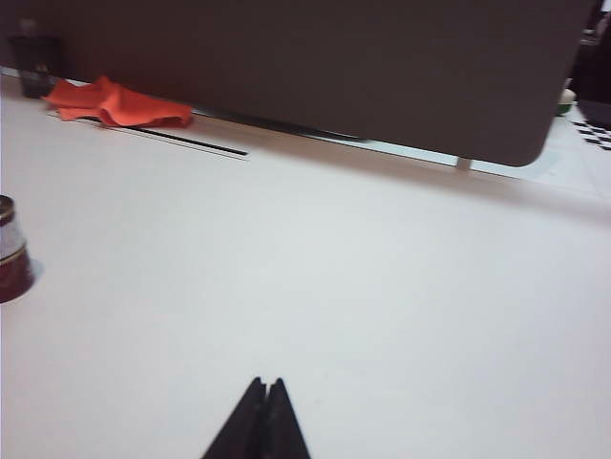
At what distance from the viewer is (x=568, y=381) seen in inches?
13.01

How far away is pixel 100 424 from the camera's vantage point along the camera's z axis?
0.880ft

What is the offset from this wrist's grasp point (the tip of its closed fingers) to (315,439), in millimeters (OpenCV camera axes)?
(12, 94, 176)

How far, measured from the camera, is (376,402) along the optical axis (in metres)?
0.299

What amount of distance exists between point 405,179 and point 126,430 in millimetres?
497

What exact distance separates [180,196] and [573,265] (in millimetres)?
458

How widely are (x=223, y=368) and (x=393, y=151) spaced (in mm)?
532

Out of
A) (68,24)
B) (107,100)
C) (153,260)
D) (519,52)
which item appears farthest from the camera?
(68,24)

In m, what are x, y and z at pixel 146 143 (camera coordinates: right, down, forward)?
(-0.256, -0.131, 0.677)

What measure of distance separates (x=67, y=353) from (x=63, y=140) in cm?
46.3

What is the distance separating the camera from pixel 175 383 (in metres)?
0.298

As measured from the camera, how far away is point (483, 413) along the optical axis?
0.980ft

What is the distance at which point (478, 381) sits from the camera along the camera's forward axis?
0.323 m

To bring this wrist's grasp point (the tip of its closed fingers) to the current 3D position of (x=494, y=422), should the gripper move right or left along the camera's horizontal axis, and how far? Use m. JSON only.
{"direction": "right", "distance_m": 0.132}

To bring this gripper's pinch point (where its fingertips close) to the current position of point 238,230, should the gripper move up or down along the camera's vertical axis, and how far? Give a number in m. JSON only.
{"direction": "up", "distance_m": 0.034}

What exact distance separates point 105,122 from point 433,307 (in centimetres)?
61.1

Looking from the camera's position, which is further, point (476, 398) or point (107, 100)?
point (107, 100)

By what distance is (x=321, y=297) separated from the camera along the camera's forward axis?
0.390 meters

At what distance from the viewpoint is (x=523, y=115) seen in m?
0.623

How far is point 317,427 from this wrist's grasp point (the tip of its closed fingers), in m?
0.204

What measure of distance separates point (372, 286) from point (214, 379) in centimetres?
17.3

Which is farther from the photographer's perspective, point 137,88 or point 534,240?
point 137,88

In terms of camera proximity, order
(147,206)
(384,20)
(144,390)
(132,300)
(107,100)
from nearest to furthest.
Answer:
(144,390) < (132,300) < (147,206) < (384,20) < (107,100)

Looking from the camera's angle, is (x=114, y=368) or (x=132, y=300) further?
(x=132, y=300)

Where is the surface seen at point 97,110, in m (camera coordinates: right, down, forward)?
(-0.350, -0.193, 0.718)

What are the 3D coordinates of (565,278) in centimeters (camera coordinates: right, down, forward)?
(26.3, 5.2, 45.1)

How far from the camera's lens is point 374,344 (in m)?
0.346
